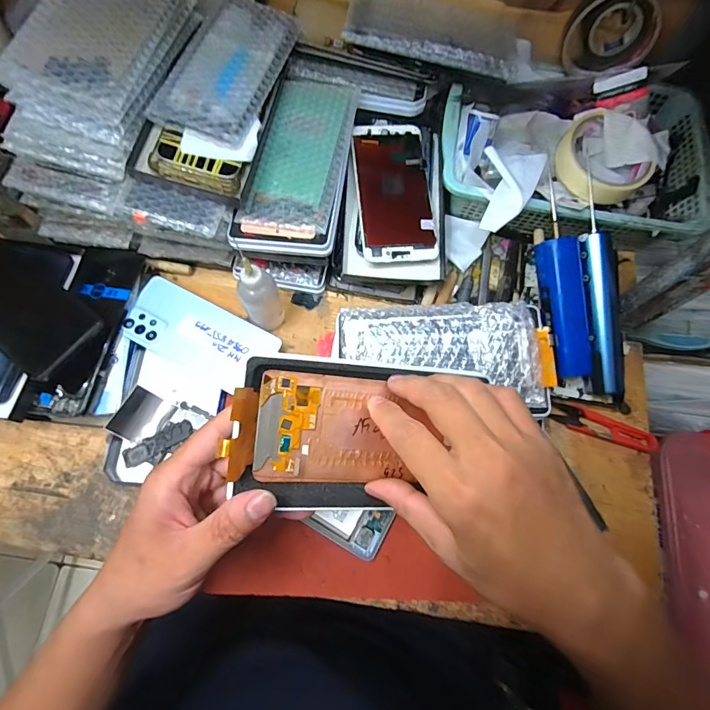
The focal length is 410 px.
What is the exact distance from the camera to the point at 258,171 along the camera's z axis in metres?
0.39

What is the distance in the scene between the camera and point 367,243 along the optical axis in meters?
0.40

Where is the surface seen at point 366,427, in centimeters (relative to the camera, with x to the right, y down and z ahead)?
(0.8, 5.0, 28.2)

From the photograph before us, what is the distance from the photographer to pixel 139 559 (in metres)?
0.24

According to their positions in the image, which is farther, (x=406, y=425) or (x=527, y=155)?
(x=527, y=155)

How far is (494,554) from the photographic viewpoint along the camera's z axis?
0.20 meters

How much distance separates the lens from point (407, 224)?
1.339 feet

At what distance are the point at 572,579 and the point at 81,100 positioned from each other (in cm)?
46.1

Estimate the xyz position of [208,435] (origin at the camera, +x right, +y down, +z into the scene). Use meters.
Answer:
(-0.094, 0.052, 0.261)

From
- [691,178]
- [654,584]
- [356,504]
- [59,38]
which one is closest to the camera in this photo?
[356,504]

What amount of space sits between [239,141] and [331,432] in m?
0.27

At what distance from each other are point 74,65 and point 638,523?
61.2cm

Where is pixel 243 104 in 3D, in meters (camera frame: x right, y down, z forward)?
(-0.098, -0.221, 0.359)

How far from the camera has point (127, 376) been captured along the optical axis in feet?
1.31

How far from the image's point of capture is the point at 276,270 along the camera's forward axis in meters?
0.43

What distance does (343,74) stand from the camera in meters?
0.41

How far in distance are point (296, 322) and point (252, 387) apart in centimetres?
18.4

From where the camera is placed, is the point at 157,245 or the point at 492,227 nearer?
the point at 492,227

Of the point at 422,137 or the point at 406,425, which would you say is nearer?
the point at 406,425

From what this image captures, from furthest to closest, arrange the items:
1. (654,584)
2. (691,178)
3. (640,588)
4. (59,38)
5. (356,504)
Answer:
(691,178) → (654,584) → (59,38) → (356,504) → (640,588)

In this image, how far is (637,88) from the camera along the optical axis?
0.39 m

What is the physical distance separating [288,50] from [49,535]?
1.630 ft

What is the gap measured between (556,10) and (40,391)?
2.012ft
